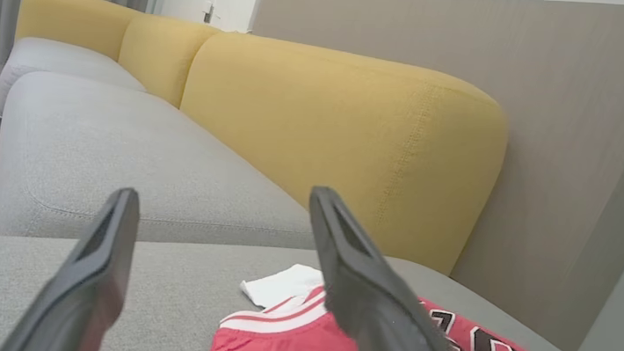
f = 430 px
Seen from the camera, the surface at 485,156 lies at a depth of 92.9 cm.
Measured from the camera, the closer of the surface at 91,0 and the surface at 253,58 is the surface at 253,58.
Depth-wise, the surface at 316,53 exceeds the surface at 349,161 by 22.9 cm.
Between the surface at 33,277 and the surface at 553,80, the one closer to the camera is the surface at 33,277.
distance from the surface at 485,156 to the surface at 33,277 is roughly 84.1 cm
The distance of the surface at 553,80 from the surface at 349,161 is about 43.9 cm.
